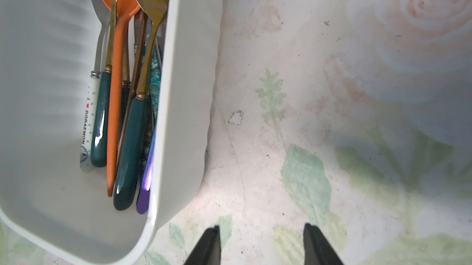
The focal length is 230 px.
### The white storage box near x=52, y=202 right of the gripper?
No

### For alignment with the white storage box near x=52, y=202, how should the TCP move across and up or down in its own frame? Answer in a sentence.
Move the gripper 15 centimetres left and 5 centimetres down.

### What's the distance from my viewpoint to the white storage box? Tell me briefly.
Depth: 17 centimetres.

